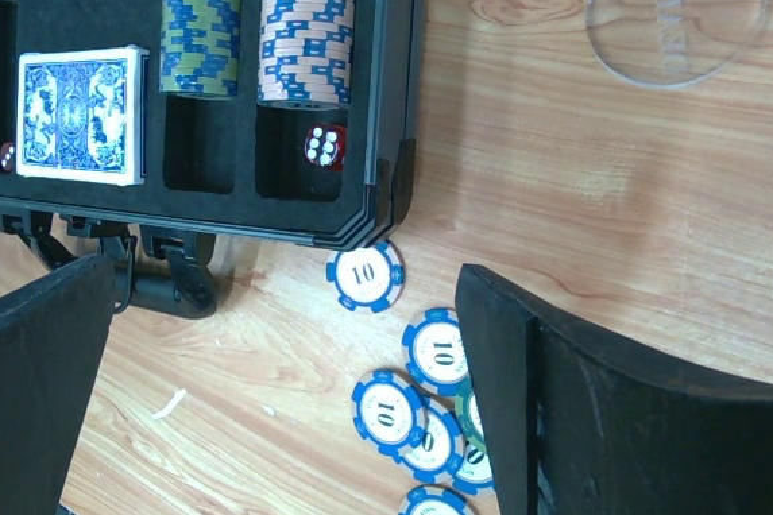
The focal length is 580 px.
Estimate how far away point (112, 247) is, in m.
0.325
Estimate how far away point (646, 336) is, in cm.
22.6
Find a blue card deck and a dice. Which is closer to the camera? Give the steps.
Blue card deck: at (78, 88), depth ≈ 29.0 cm
Dice: at (325, 143), depth ≈ 23.9 cm
Depths: 23.9 < 29.0
Closer: dice
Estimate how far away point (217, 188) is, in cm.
28.2
